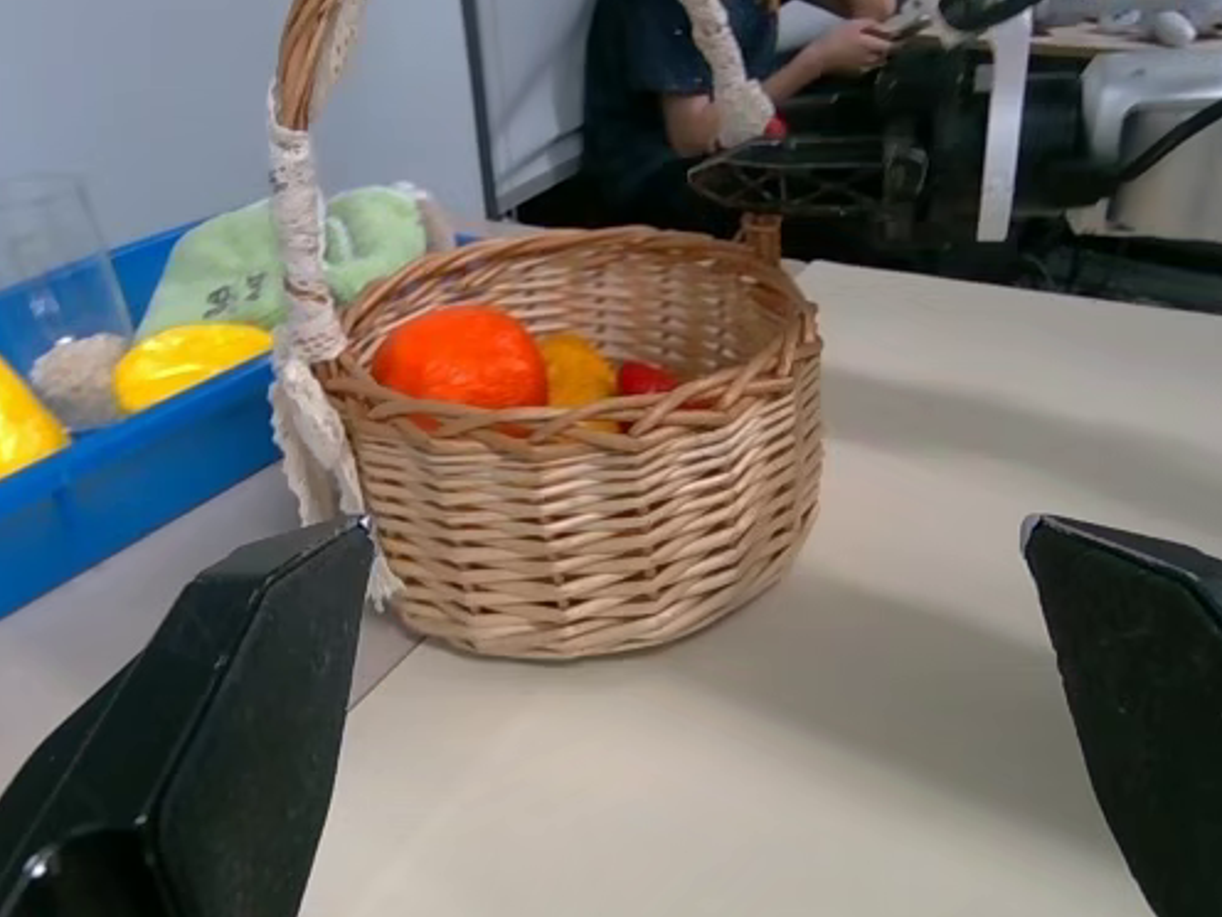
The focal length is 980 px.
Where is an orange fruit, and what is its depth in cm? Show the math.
Location: (471, 356)
Edge pixels: (375, 357), (540, 357)
Apparent size = 540 - 375 = 165 px
True size ~ 6.4 cm
Depth = focal length * true size / apparent size = 980 * 6.4 / 165 = 38.0 cm
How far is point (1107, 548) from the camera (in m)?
0.087
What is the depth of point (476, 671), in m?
0.370
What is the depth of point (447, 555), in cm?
33.9
